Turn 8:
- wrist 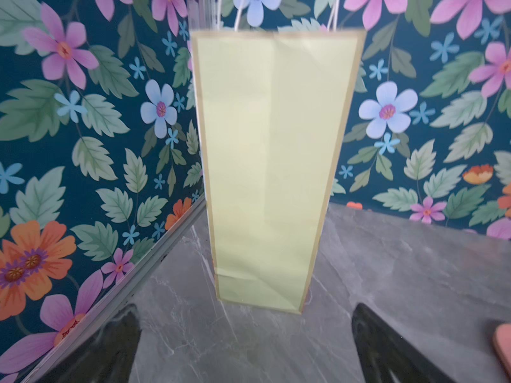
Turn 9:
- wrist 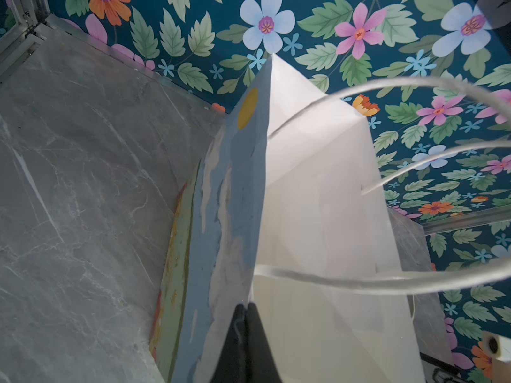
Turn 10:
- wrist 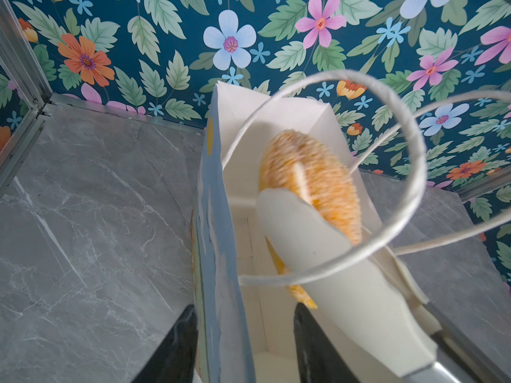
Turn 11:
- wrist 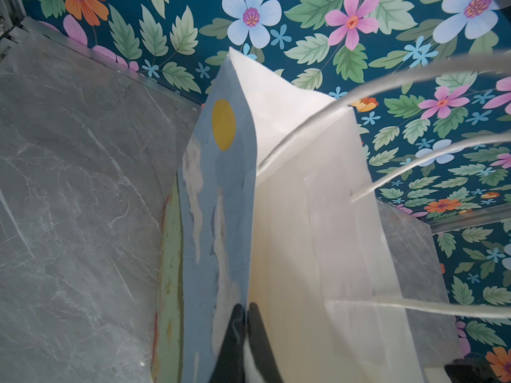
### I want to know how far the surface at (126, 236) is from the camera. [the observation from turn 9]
30.2 centimetres.

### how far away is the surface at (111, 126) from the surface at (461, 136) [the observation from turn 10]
80.7 centimetres.

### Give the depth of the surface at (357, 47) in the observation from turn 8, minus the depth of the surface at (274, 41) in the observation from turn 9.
-24.1 centimetres.

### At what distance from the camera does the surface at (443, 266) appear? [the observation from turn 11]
74.1 centimetres.

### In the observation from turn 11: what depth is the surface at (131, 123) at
35.9 centimetres.

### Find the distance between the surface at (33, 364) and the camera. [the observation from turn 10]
24.2 centimetres.

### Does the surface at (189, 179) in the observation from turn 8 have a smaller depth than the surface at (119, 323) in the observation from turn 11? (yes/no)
No.

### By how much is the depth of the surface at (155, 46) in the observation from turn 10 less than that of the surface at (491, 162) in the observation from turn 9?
17.4 centimetres.

